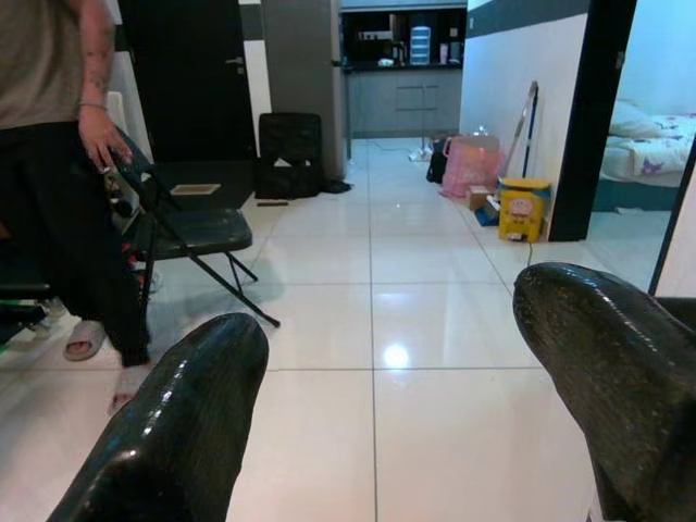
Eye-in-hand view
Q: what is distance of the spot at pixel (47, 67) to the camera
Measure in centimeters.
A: approx. 98.2 cm
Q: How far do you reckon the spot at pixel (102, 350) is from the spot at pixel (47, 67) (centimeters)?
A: approx. 77.5 cm
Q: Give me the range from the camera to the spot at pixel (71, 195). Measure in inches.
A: approx. 40.9 in
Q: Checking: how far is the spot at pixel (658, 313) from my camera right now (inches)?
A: approx. 2.8 in
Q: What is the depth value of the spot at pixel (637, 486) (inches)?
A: approx. 2.6 in
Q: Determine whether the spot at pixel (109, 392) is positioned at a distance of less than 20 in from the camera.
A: no
